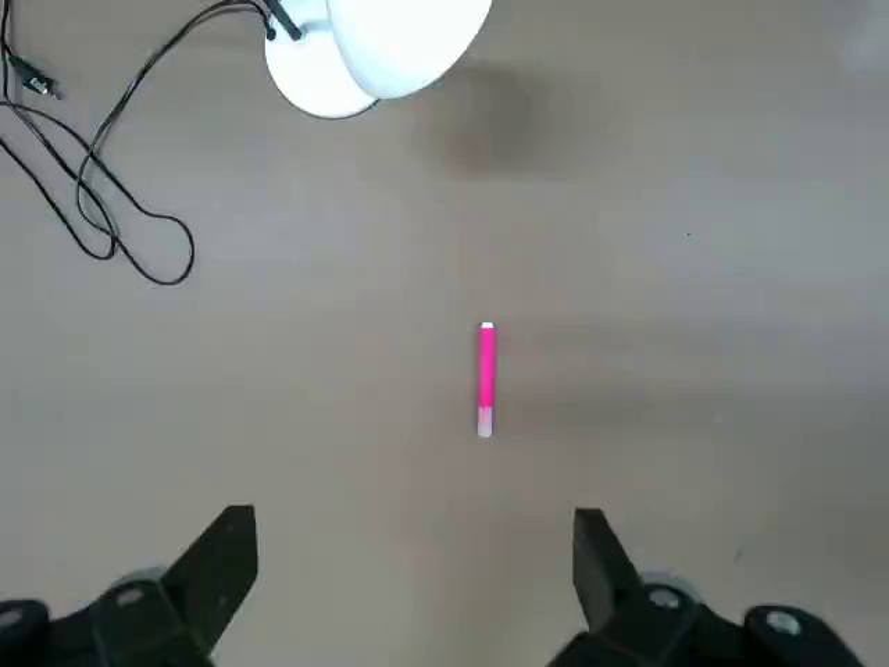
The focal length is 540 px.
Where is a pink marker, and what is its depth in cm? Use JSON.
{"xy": [486, 378], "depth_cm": 61.8}
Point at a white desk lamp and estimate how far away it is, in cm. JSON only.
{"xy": [368, 57], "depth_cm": 32.6}
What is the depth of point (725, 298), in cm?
61.8
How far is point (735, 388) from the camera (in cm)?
63.1
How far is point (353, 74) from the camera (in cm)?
34.4
